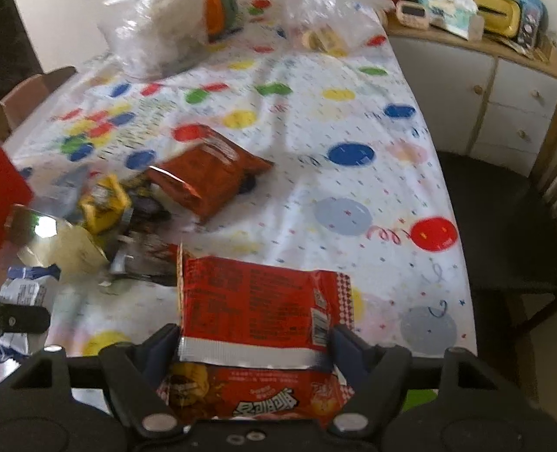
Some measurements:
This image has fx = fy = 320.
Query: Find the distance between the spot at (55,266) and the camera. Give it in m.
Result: ~0.20 m
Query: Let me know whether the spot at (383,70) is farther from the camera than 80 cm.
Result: no
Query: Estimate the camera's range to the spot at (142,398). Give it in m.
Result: ~0.06 m
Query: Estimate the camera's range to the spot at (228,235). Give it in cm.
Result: ~27 cm
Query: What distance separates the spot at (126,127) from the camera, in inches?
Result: ~17 in
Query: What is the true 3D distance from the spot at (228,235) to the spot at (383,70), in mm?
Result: ~403 mm
